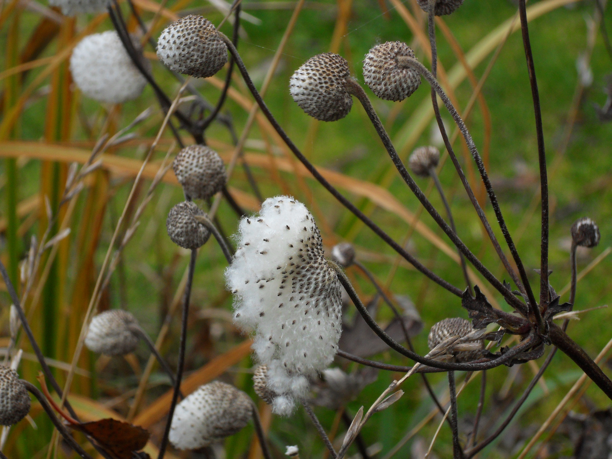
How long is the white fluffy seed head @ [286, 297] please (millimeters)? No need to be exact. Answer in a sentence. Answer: At full length, the white fluffy seed head @ [286, 297] measures close to 38 millimeters.
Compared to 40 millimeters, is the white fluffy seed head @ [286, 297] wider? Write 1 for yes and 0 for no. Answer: 0
